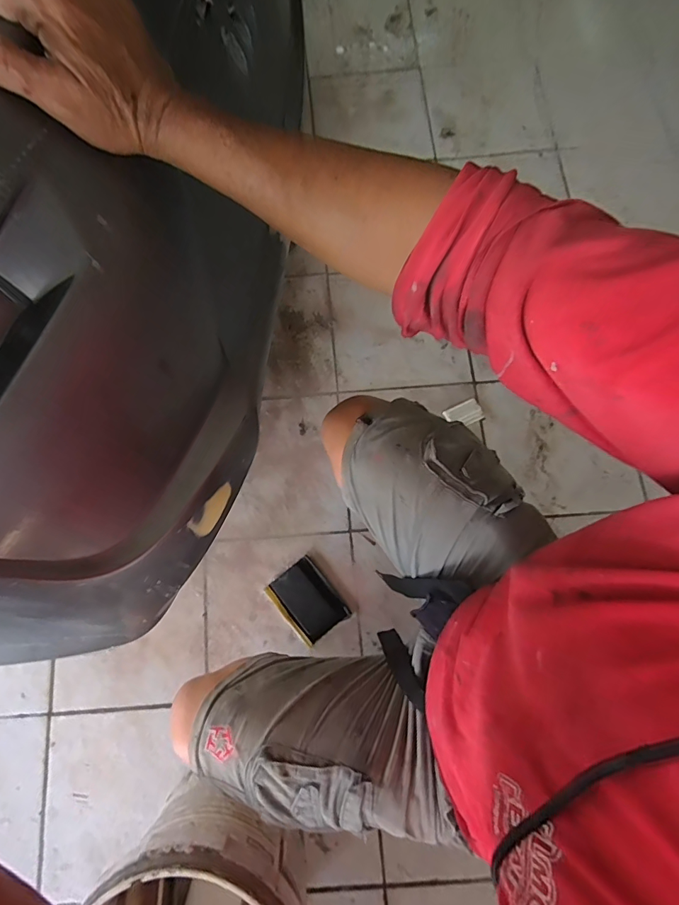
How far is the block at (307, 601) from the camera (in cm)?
82.1
